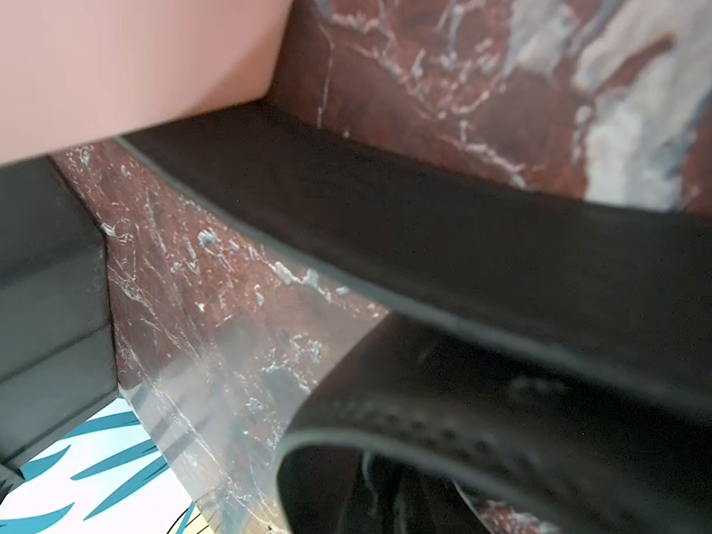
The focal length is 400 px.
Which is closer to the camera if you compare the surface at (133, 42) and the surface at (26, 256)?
The surface at (133, 42)
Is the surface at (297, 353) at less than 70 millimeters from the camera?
No
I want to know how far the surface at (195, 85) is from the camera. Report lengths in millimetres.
80 millimeters
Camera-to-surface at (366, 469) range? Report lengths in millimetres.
83 millimeters
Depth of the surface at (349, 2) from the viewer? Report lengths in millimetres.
73 millimeters
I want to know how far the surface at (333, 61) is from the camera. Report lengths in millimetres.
82 millimeters
